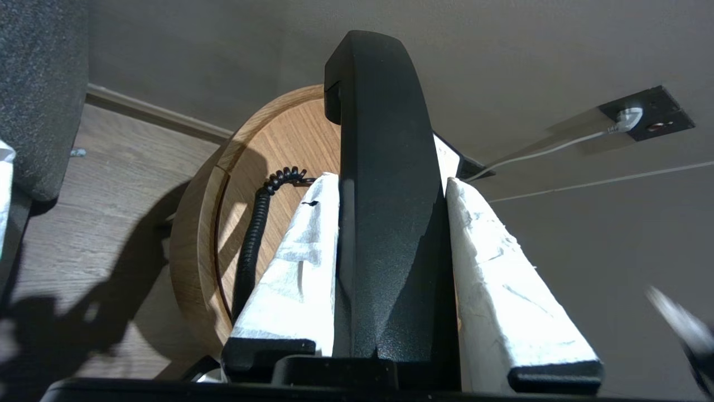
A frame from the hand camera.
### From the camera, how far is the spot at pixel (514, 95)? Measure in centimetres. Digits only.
61.4

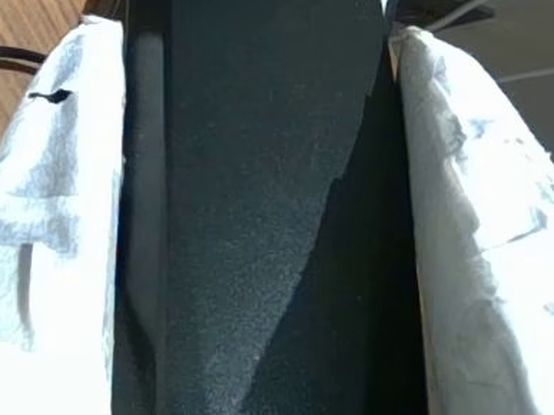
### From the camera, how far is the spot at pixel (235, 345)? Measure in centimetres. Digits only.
9.1

